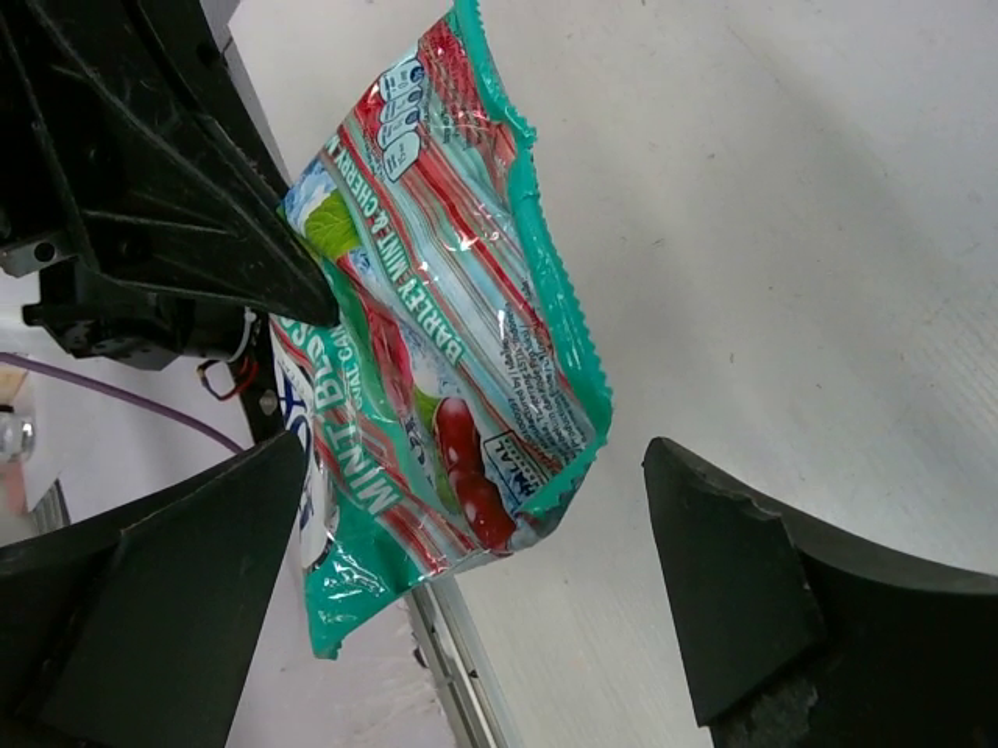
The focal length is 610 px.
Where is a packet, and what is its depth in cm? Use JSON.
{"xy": [448, 412], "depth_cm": 13.6}
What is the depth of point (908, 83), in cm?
23.5
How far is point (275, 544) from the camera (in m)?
0.133
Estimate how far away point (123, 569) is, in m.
0.079
